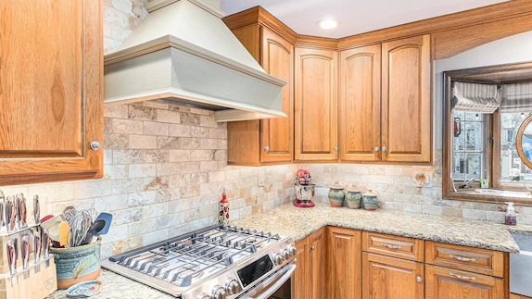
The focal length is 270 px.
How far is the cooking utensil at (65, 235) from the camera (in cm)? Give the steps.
Opposite edges: (64, 220), (65, 247)
Physical size ≈ 10.8 cm
Size in pixels = √((65 - 64)² + (247 - 220)²) = 27 px
Distance = focal length × physical size / size in pixels = 270 × 10.8 / 27 = 108.0 cm
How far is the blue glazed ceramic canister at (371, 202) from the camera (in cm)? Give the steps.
Opposite edges: (370, 191), (370, 210)
Physical size ≈ 17.4 cm
Size in pixels = 210 - 191 = 19 px
Distance = focal length × physical size / size in pixels = 270 × 17.4 / 19 = 247.3 cm
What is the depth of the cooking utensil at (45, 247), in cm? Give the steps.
Opposite edges: (44, 231), (45, 260)
Physical size ≈ 10.9 cm
Size in pixels = √((45 - 44)² + (260 - 231)²) = 29 px
Distance = focal length × physical size / size in pixels = 270 × 10.9 / 29 = 101.5 cm
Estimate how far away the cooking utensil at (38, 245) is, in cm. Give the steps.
Opposite edges: (37, 227), (37, 263)
Physical size ≈ 13.2 cm
Size in pixels = 263 - 227 = 36 px
Distance = focal length × physical size / size in pixels = 270 × 13.2 / 36 = 99.0 cm
